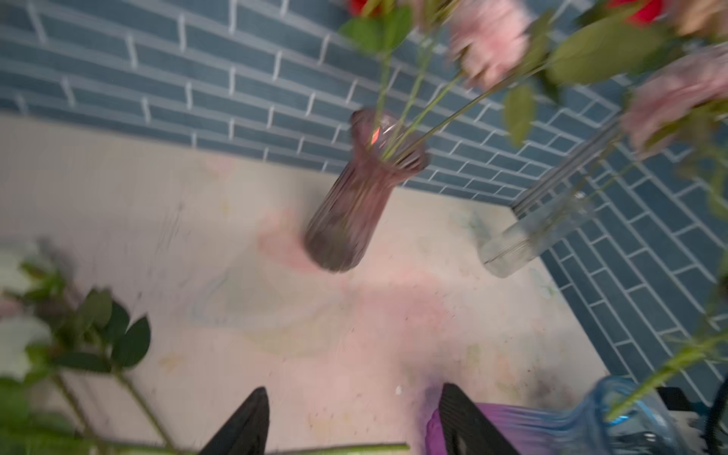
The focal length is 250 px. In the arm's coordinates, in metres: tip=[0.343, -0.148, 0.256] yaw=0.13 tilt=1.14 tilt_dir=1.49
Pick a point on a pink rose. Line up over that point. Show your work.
Pink rose: at (489, 24)
Going straight down, the gripper lands at: (264, 424)
Offset right in the image ~ 0.099 m
Offset up in the image ~ 0.267 m
Image right, in the arm's axes = (cos(yaw), sin(yaw)) = (cos(0.13), sin(0.13)) = (0.992, 0.130)
Image up, in the arm's axes = (-sin(yaw), cos(yaw)) = (-0.130, 0.992)
Move = offset right * image right + offset up * image up = 0.099 * (0.992, 0.130) + 0.267 * (-0.130, 0.992) = (0.063, 0.278) m
Goal = tip + move = (0.343, -0.148) + (0.063, 0.278) = (0.406, 0.130) m
Distance to move = sqrt(0.063**2 + 0.278**2) = 0.285 m
Already lined up (within 0.02 m)? 0.285 >= 0.02, so no
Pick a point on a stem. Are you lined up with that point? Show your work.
Stem: at (117, 373)
Going straight down, the gripper lands at: (264, 424)
Offset right in the image ~ -0.153 m
Offset up in the image ~ 0.039 m
Image right, in the arm's axes = (cos(yaw), sin(yaw)) = (cos(0.13), sin(0.13)) = (0.992, 0.130)
Image up, in the arm's axes = (-sin(yaw), cos(yaw)) = (-0.130, 0.992)
Move = offset right * image right + offset up * image up = -0.153 * (0.992, 0.130) + 0.039 * (-0.130, 0.992) = (-0.157, 0.019) m
Goal = tip + move = (0.343, -0.148) + (-0.157, 0.019) = (0.186, -0.129) m
Distance to move = sqrt((-0.157)**2 + 0.019**2) = 0.158 m
Lined up (within 0.02 m)? 0.158 >= 0.02, so no
